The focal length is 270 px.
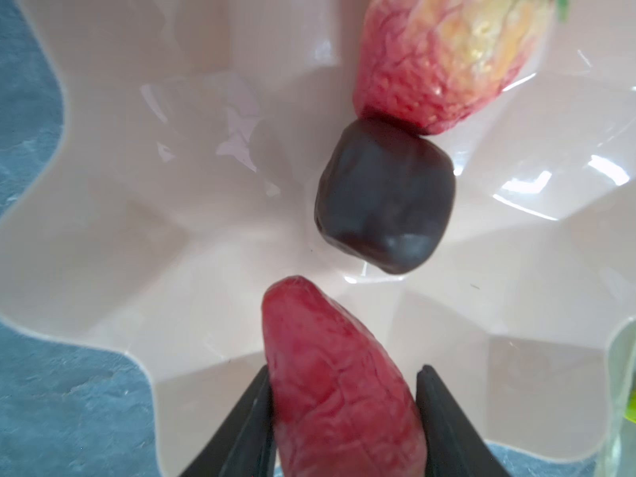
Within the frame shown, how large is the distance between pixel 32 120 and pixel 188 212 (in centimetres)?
9.0

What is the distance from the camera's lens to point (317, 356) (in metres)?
0.079

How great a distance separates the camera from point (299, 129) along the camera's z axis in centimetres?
12.4

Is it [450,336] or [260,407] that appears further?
[450,336]

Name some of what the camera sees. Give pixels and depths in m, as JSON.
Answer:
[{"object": "red strawberry", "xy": [315, 330], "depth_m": 0.082}, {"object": "peach dish", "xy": [126, 207], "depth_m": 0.104}]

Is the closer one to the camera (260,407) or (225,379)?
(260,407)

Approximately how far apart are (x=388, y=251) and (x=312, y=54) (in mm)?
78

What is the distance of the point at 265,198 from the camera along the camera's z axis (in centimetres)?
13.4

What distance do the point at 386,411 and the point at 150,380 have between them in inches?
3.93

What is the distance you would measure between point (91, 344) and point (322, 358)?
85 millimetres

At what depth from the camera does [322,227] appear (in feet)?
0.314

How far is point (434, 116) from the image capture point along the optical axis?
0.273 ft

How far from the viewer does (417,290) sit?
0.505 ft

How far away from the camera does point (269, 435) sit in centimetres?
8.6

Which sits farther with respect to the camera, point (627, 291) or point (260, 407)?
point (627, 291)

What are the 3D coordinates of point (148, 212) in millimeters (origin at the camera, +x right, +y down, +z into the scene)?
(-64, -10, 110)

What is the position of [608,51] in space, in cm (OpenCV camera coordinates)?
(10.6, -6.4, 8.4)

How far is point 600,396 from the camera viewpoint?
11.1 cm
